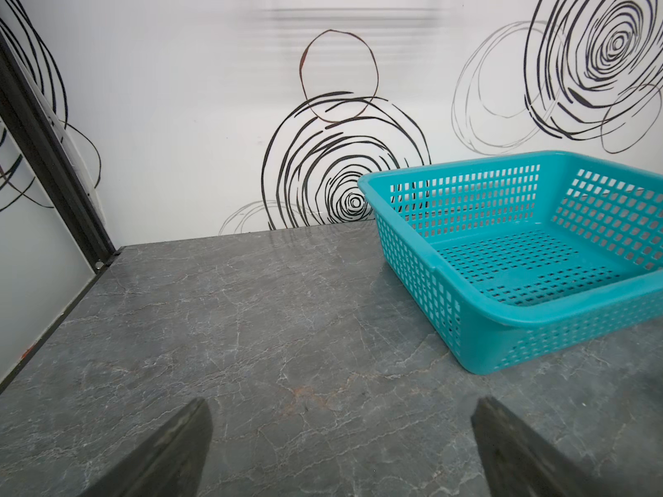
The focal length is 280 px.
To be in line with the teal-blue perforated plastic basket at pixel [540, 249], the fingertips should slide 11.3 inches to the right.
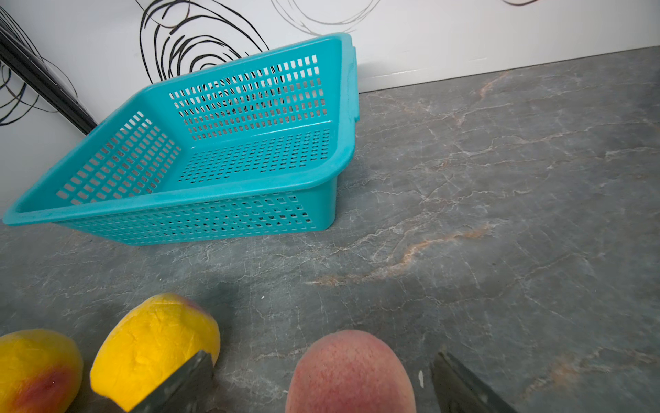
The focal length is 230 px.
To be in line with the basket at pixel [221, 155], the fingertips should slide 7.1 inches to the left.
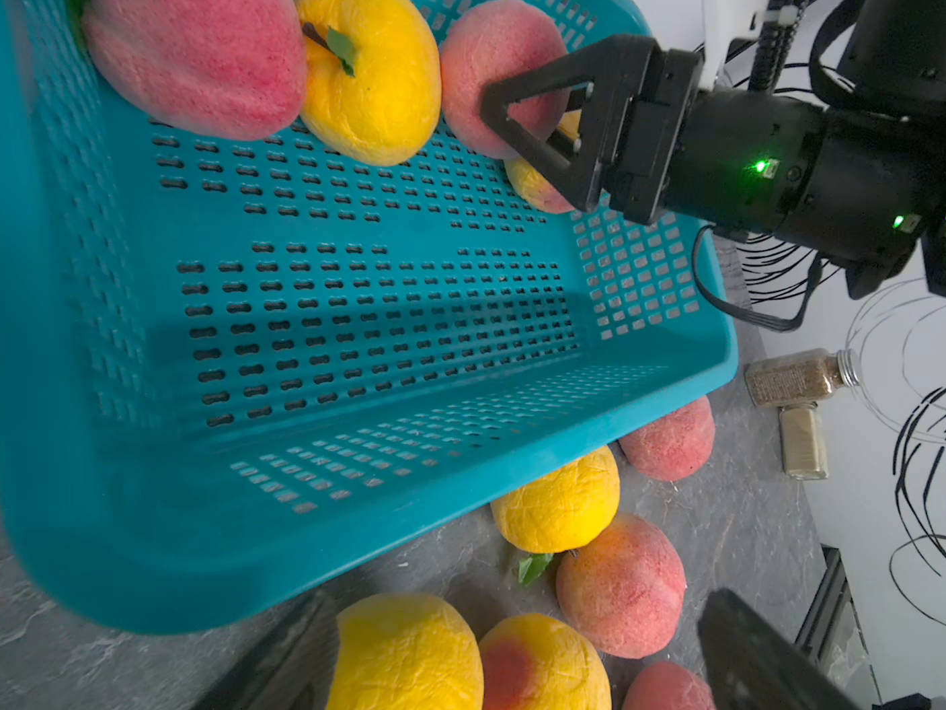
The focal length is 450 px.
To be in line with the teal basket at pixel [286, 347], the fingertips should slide 4.3 inches to the left.
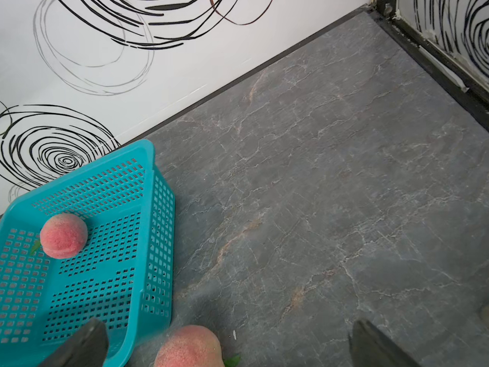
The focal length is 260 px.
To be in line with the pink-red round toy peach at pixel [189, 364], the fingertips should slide 1.8 inches to the left.
